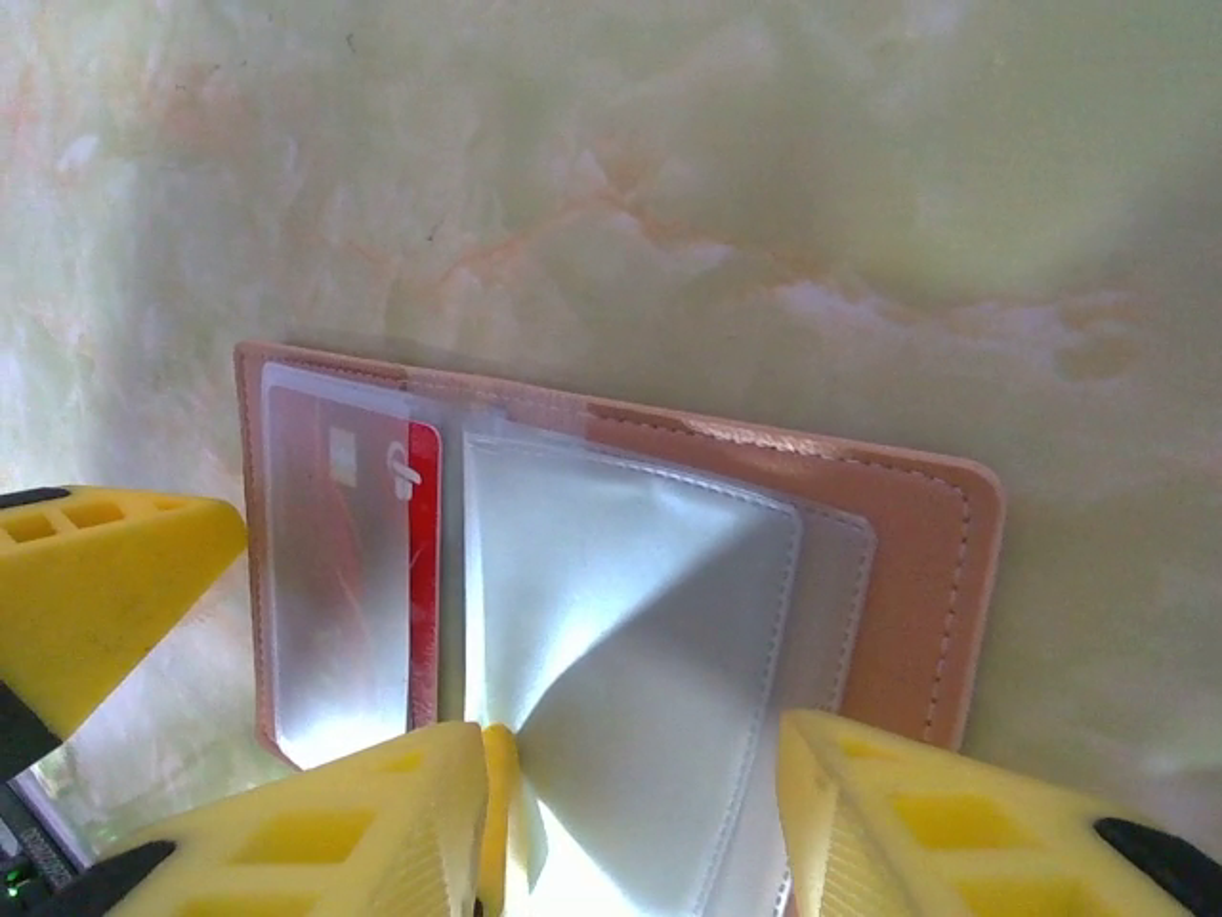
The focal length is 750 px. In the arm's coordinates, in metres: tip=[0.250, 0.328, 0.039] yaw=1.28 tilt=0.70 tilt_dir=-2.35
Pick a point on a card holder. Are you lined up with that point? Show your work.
Card holder: at (917, 574)
Where the gripper would land, going straight down: (717, 689)
Gap right in the image: about 0.027 m
Gap up in the image: about 0.021 m
Image right, in the arm's axes = (cos(yaw), sin(yaw)) = (cos(1.28), sin(1.28)) = (0.287, 0.958)
Image up, in the arm's axes = (-sin(yaw), cos(yaw)) = (-0.958, 0.287)
Move = gap right * image right + gap up * image up = 0.027 * (0.287, 0.958) + 0.021 * (-0.958, 0.287) = (-0.012, 0.032) m
Goal = tip + move = (0.250, 0.328) + (-0.012, 0.032) = (0.238, 0.360) m
Length of the move = sqrt((-0.012)^2 + 0.032^2) = 0.034 m
Lined up (within 0.02 m)? 0.034 >= 0.02, so no
